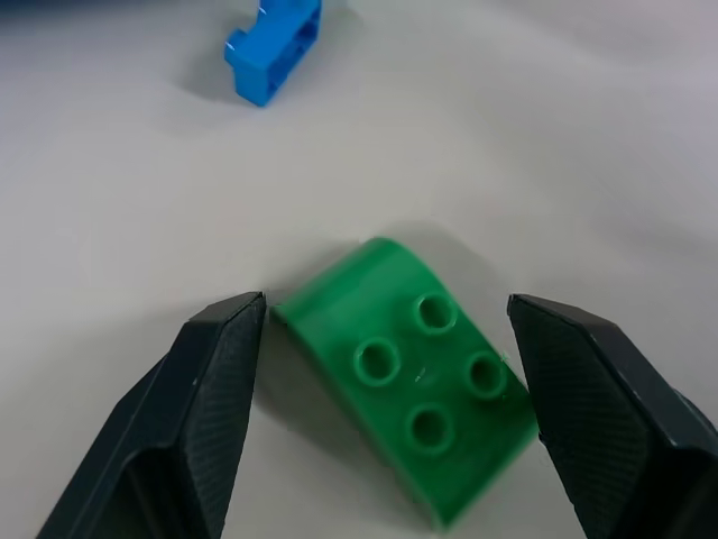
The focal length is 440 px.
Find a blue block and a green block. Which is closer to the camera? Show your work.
Blue block: pixel (263, 55), depth ~ 11.4 cm
Green block: pixel (432, 395), depth ~ 8.8 cm
Comparison: 8.8 < 11.4
Closer: green block
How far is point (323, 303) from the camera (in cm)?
9.3
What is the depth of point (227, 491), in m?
0.072
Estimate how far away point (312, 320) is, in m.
0.091
